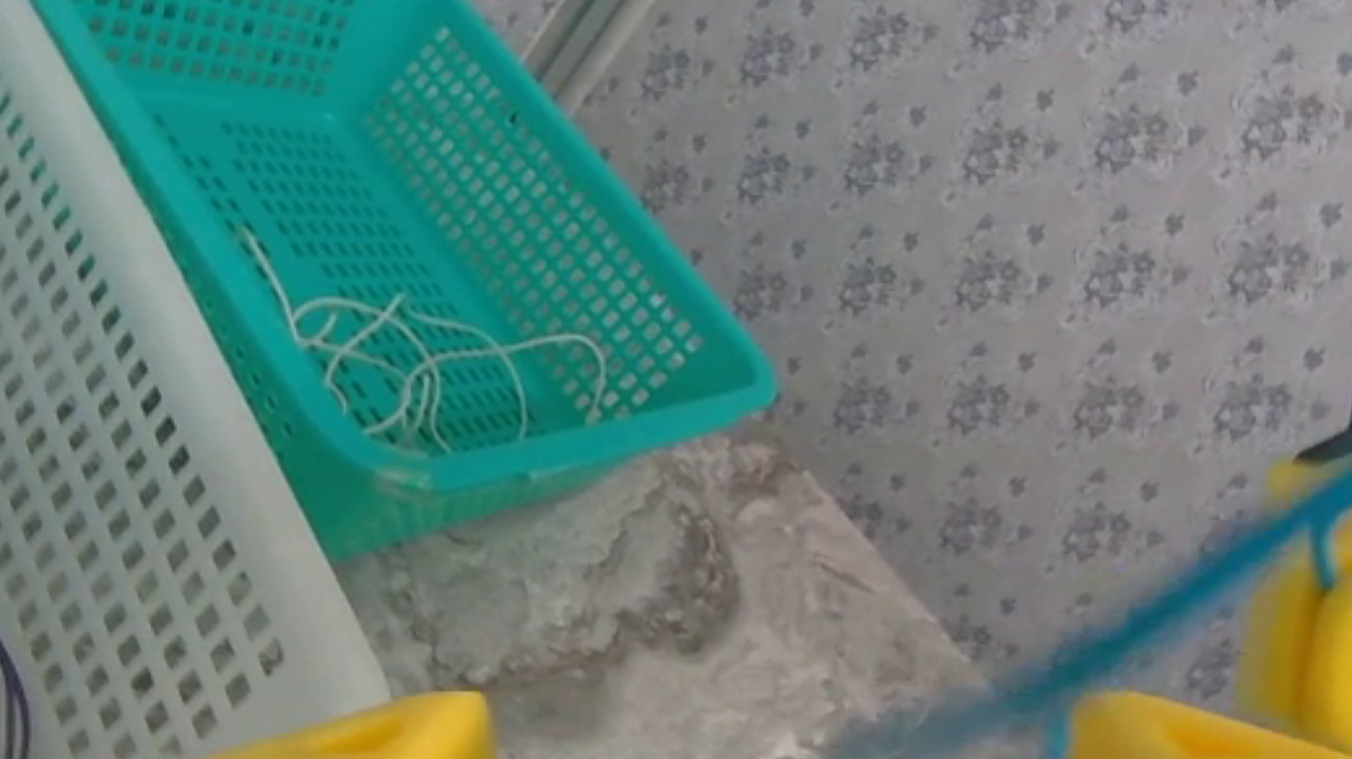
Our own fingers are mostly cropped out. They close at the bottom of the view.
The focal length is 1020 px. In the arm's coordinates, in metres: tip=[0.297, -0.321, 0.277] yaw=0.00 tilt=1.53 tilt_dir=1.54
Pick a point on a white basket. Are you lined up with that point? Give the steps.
White basket: at (107, 495)
Where the gripper would land, going straight down: below the image
Error right in the image ≈ -0.093 m
Error up in the image ≈ 0.166 m
Image right, in the arm's axes = (cos(yaw), sin(yaw)) = (cos(0.00), sin(0.00)) = (1.000, 0.000)
Image up, in the arm's axes = (-sin(yaw), cos(yaw)) = (0.000, 1.000)
Move = error right × image right + error up × image up = -0.093 × (1.000, 0.000) + 0.166 × (0.000, 1.000) = (-0.093, 0.166) m
Target = tip + move = (0.297, -0.321) + (-0.093, 0.166) = (0.204, -0.155) m
Distance to move = √((-0.093)² + 0.166²) = 0.190 m
Lined up (within 0.02 m)? 0.190 ≥ 0.02, so no
